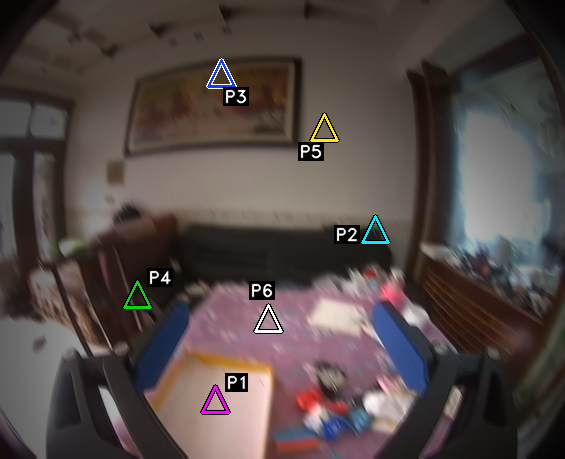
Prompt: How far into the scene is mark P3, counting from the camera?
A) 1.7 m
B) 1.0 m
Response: A

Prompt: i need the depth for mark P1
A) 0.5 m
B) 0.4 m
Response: B

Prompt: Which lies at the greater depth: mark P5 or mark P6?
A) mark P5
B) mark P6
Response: A

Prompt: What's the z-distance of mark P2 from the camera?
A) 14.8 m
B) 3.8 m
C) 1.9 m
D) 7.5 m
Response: C

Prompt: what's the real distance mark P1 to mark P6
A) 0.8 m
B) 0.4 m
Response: B

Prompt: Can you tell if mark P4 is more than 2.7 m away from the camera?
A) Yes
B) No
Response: B

